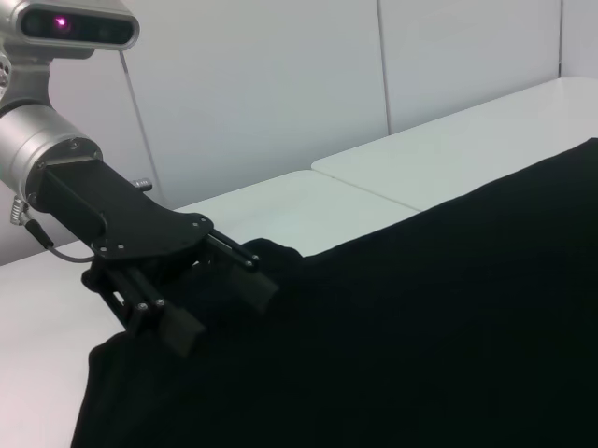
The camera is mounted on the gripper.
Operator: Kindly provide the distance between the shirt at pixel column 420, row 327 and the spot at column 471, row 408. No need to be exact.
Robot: Around 9 centimetres, point to point.
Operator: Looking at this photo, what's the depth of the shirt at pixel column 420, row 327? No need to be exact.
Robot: I'd estimate 43 centimetres.
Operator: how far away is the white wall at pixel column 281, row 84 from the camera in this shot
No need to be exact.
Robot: That's 85 centimetres.
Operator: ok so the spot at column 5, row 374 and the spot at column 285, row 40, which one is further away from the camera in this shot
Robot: I'd go with the spot at column 285, row 40.
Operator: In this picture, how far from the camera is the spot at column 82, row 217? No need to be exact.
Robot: I'd estimate 39 centimetres.
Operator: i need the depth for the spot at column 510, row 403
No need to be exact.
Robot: It's about 35 centimetres away.
